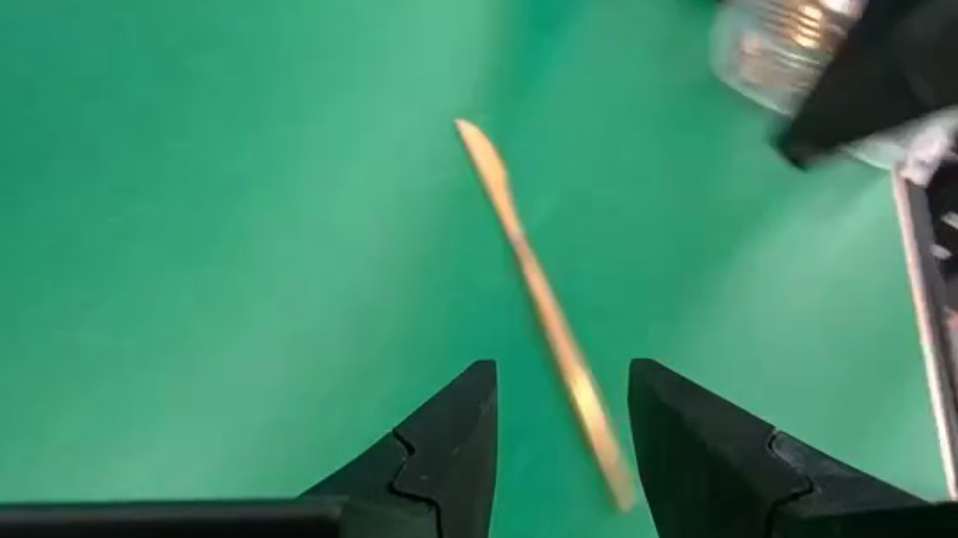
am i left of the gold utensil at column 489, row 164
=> No
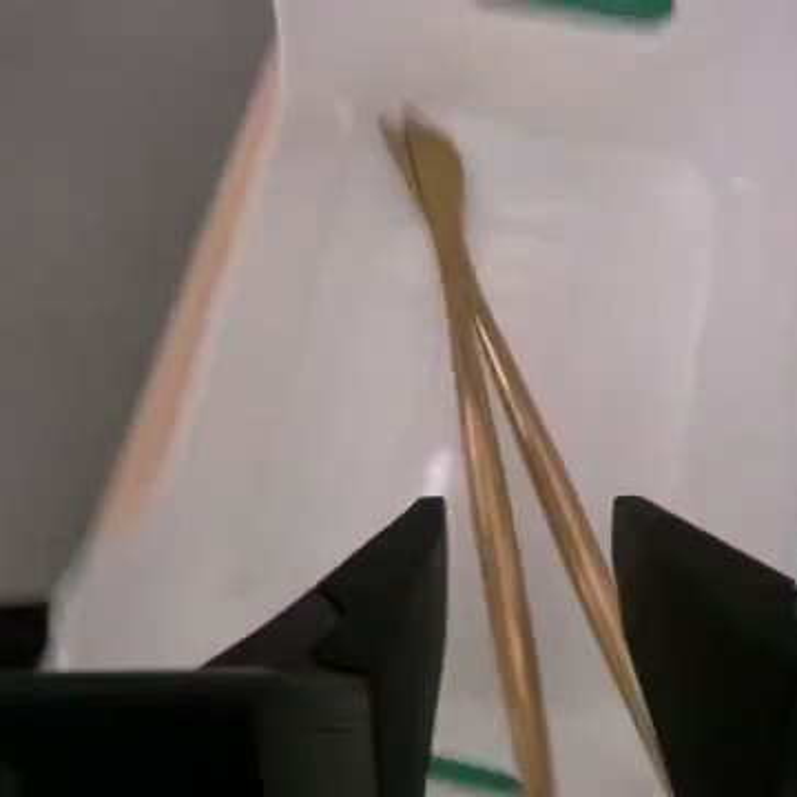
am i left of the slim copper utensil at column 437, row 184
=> No
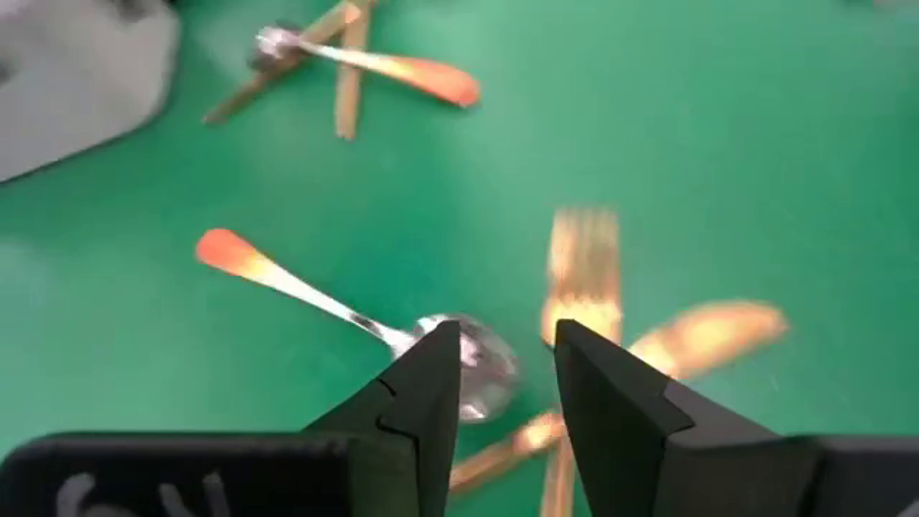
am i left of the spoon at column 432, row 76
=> No
